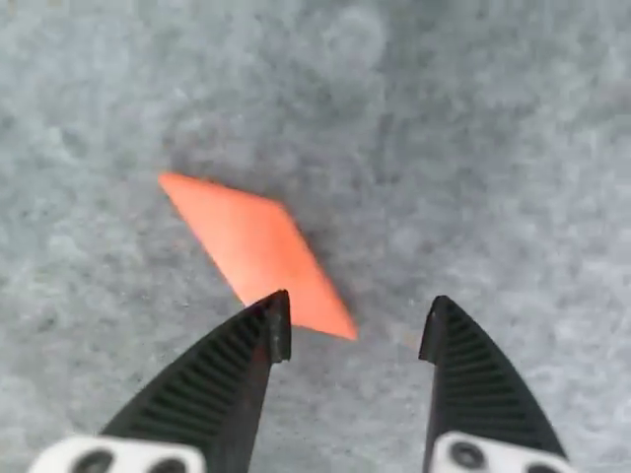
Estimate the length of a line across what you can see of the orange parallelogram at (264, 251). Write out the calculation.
Real span ~ 2.9 cm
Edges: (225, 279), (298, 229)
Span in the image = sqrt((298 - 225)**2 + (279 - 229)**2) = 88 px
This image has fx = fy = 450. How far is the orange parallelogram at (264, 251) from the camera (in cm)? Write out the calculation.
Depth = focal length * real span / span in the image = 450 * 2.9 / 88 = 14.8 cm
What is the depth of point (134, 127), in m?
0.132
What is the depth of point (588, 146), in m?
0.132
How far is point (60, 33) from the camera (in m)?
0.124
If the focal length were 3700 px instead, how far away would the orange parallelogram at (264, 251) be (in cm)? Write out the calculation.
Depth = focal length * real span / span in the image = 3700 * 2.9 / 88 = 121.9 cm
